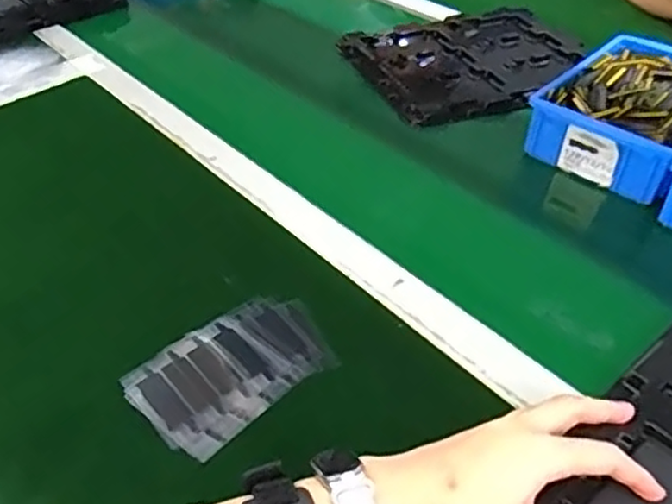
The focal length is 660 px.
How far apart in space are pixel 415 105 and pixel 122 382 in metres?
0.447

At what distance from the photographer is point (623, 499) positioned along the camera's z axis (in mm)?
405

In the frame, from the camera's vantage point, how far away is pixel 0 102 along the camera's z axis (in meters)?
0.731

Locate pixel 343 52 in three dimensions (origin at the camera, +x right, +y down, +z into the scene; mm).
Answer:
(7, -260, 856)

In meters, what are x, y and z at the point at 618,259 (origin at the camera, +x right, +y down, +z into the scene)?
(0.258, 0.004, 0.677)

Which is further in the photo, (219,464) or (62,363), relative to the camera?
(62,363)

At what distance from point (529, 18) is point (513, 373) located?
0.587 metres

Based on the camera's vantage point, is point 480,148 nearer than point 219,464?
No

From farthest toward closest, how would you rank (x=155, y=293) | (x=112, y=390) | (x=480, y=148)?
(x=480, y=148)
(x=155, y=293)
(x=112, y=390)

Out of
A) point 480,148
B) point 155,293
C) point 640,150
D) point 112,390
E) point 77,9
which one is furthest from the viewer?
point 77,9

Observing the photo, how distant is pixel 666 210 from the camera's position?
61.5 cm

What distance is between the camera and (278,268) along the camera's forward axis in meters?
0.544

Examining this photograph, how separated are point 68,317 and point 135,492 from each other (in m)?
0.174

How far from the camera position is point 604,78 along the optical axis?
711 millimetres

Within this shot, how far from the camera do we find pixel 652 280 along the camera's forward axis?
661mm

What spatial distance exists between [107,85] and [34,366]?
41.5 centimetres

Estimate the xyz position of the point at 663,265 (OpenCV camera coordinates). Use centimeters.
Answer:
(28.6, 0.9, 65.1)

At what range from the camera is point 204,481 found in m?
0.416

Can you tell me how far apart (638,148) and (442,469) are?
15.57 inches

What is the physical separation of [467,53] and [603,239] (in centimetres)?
31.1

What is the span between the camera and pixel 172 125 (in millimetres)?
700

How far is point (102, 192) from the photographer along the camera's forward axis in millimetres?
627
